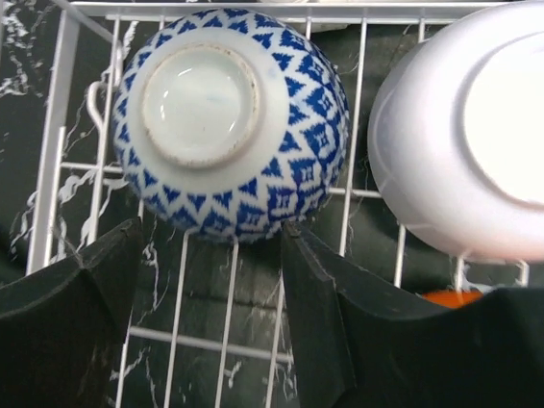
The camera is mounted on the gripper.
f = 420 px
Q1. Once the photo is flipped top to bottom, which side of the frame holds the white bowl located at x=503, y=153, left or right?
A1. right

Q2. Does the left half of the photo contain less or more of the dish rack located at x=417, y=15 than the right half?
A2. less

Q3. If the white bowl located at x=503, y=153 were pushed sideways toward the image's nearest edge, would it go left or right?
A3. right

